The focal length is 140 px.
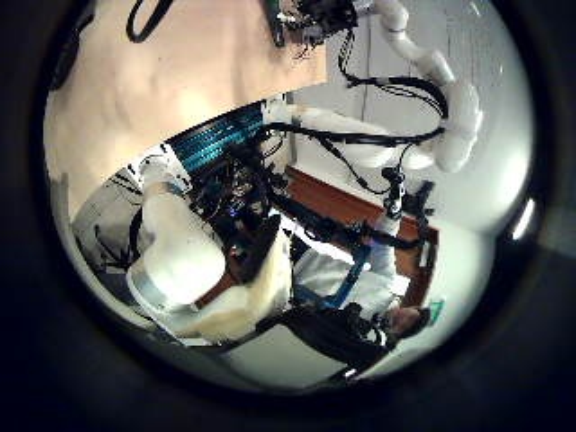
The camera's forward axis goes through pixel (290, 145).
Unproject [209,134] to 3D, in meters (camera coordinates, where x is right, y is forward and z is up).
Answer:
(-0.241, 0.373, 0.036)

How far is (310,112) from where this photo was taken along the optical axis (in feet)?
1.375

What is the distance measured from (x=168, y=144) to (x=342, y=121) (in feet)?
1.545

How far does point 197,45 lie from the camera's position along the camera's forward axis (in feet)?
0.728

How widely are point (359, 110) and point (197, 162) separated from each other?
121.9 cm

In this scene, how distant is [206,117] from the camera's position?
30.5 cm

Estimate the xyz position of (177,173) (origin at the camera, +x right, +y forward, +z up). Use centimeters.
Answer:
(-31.2, 30.4, -7.7)

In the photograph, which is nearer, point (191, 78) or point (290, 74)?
point (191, 78)

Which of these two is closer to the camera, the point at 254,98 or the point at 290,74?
the point at 254,98

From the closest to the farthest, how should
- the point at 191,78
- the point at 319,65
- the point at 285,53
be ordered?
the point at 191,78, the point at 285,53, the point at 319,65

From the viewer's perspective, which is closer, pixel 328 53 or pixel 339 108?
pixel 328 53

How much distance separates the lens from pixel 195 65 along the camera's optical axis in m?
0.239

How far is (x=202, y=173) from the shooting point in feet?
1.285

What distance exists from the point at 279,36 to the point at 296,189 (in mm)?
1729

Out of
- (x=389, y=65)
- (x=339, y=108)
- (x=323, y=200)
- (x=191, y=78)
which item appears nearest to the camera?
(x=191, y=78)

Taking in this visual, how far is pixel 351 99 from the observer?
1100mm

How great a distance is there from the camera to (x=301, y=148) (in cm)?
177.0

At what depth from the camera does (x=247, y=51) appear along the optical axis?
0.326 meters

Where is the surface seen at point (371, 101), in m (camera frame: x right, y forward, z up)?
(0.685, 1.006, 0.372)

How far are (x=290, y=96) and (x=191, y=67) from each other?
1326mm

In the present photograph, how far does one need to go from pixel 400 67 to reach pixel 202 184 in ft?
4.441

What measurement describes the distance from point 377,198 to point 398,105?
1.075 meters

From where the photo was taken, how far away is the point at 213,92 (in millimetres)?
298
